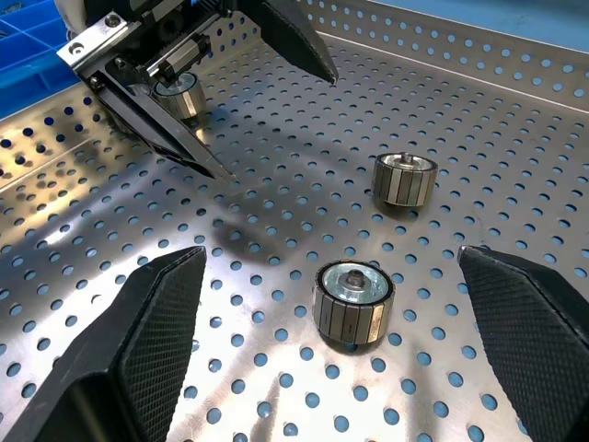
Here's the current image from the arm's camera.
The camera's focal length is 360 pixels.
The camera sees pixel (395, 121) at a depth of 27.5 cm.
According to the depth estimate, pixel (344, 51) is 35.2 cm from the camera.
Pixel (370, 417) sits 14.9 cm from the camera.
